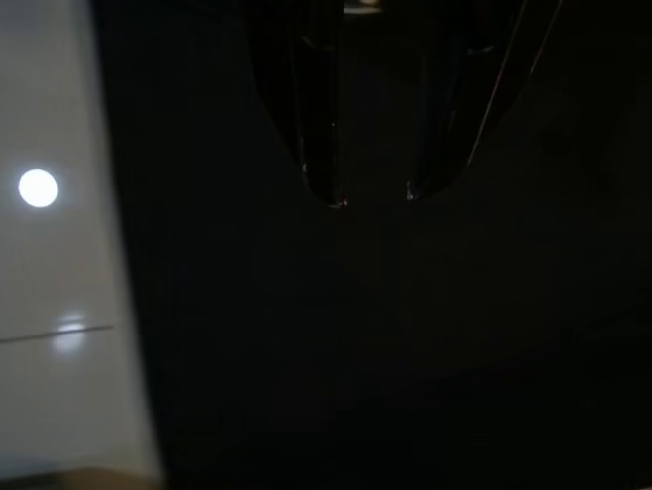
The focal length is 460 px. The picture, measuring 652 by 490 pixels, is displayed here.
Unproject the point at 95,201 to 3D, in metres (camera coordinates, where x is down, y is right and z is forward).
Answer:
(-0.052, -0.275, 0.555)

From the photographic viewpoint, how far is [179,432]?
0.601 meters

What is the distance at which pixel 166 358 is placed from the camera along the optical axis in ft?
1.919

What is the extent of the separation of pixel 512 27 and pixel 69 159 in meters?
0.586

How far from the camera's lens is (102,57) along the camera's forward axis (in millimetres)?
536

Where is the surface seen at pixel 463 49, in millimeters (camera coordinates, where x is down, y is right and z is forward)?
(-30, 21, 71)

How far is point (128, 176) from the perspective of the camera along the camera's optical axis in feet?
1.806

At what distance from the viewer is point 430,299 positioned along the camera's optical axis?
0.609 meters

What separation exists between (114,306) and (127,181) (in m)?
0.154

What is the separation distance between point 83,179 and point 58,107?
8.5cm

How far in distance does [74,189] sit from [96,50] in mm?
162

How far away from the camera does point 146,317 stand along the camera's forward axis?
22.66 inches

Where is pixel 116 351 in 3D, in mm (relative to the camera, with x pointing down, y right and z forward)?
(133, -262, 579)

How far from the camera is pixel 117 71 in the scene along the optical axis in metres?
0.538

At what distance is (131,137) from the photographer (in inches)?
21.49

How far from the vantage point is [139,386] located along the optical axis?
1.932 feet
